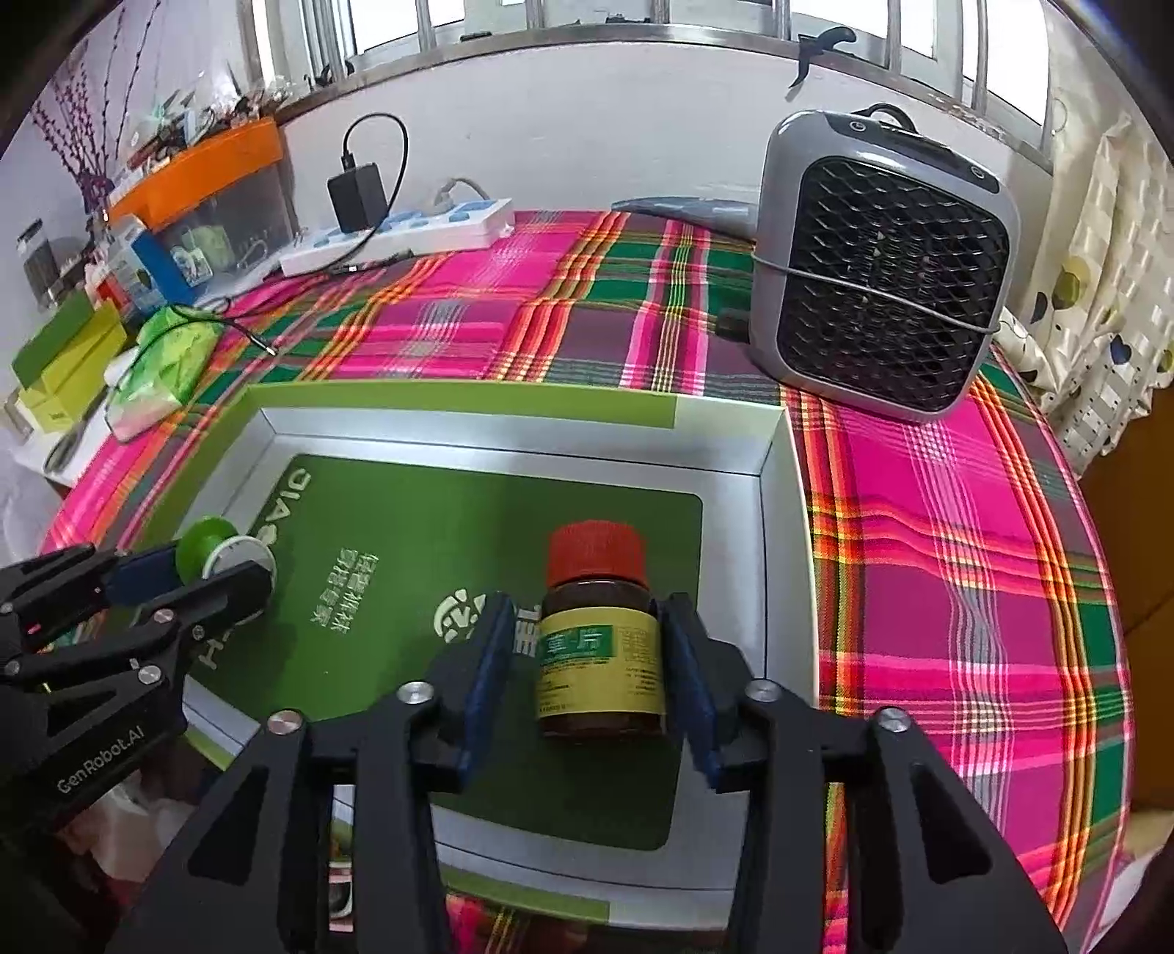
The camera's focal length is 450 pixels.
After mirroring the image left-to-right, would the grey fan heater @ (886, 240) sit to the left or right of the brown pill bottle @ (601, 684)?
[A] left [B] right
[A]
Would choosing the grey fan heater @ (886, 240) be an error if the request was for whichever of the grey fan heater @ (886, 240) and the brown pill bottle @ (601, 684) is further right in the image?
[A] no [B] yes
[A]
